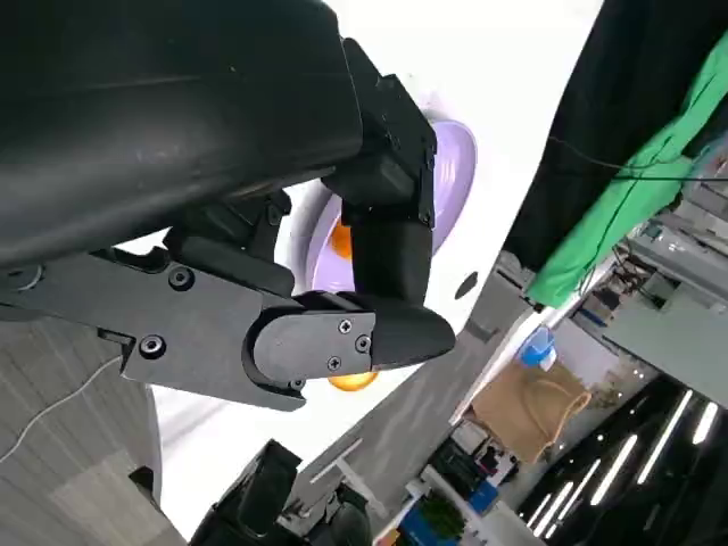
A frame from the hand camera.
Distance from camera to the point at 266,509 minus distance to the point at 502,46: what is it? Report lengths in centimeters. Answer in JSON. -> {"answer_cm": -10.9}
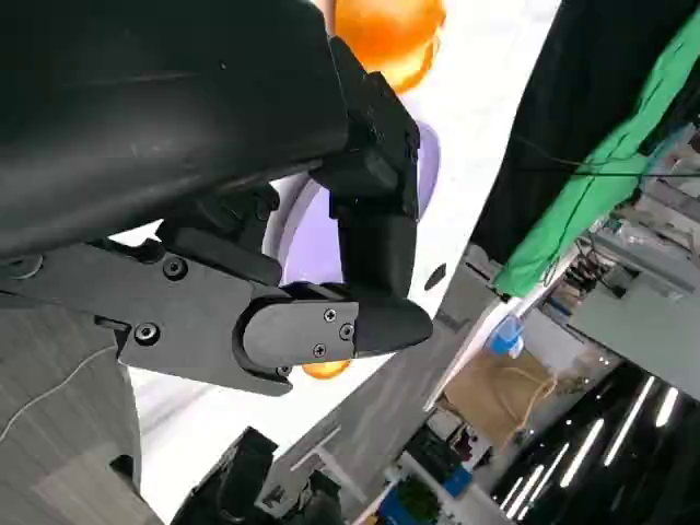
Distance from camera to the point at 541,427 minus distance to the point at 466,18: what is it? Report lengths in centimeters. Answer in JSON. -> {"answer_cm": 478.5}
